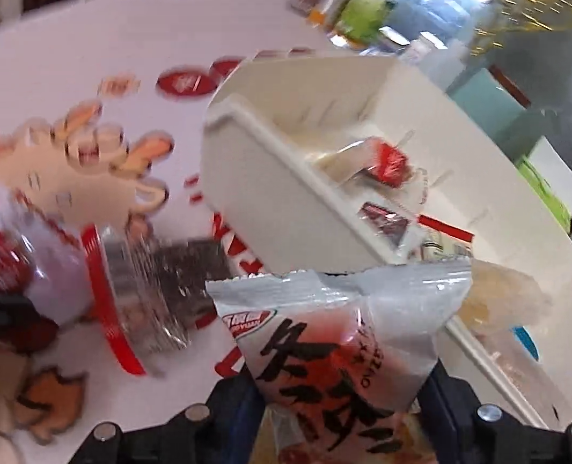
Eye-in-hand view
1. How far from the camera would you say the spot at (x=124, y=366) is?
About 14.3 centimetres.
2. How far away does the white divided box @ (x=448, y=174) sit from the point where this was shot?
About 31.7 centimetres.
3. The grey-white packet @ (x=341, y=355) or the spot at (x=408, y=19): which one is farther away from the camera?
The spot at (x=408, y=19).
